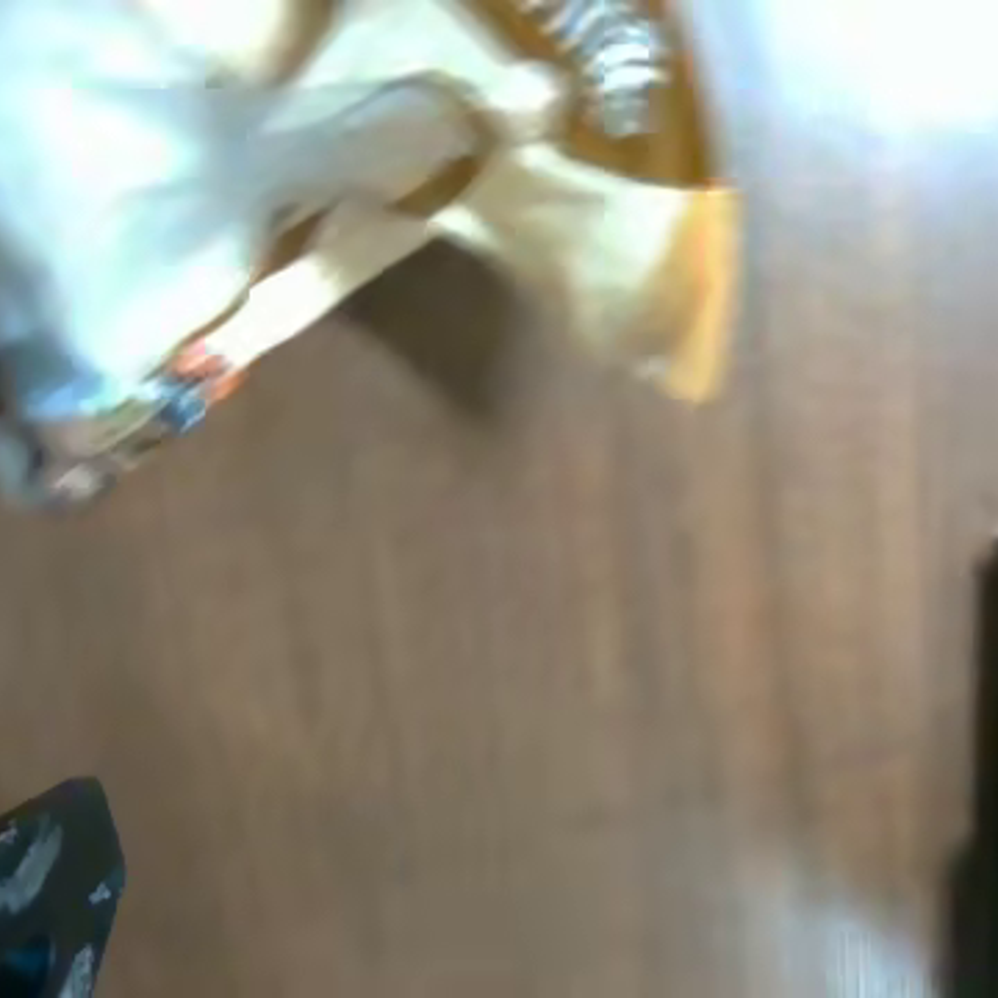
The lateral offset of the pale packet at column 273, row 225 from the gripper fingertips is 2.7 in left.
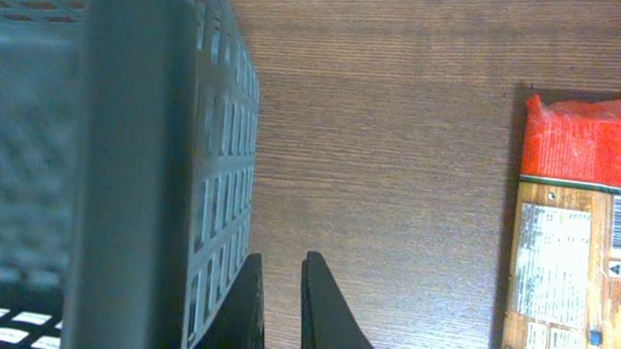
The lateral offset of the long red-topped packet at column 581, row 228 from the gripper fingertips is 8.0 in right.
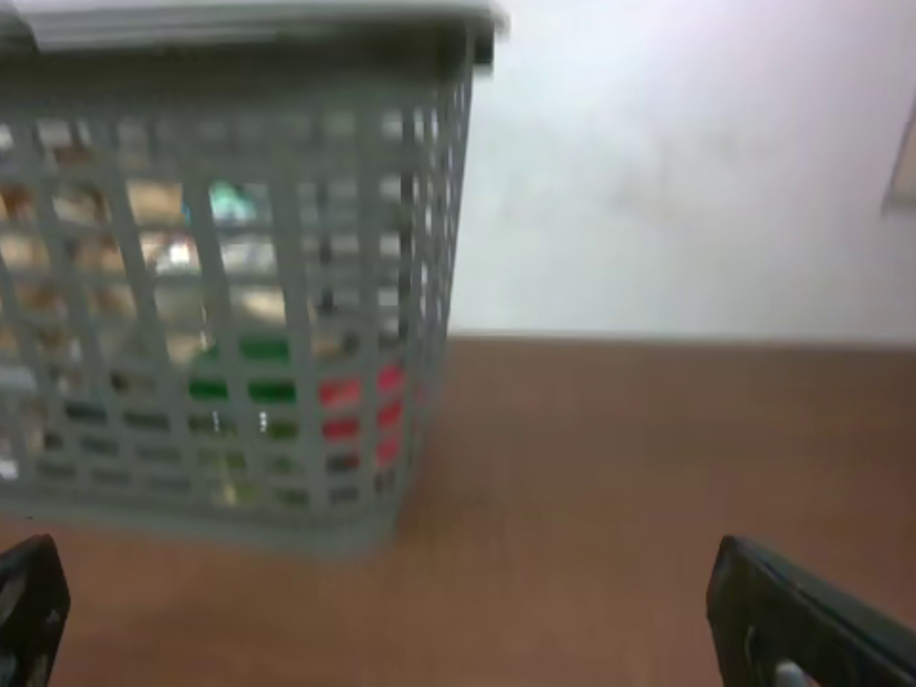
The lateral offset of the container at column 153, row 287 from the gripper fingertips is 4.2 in left.
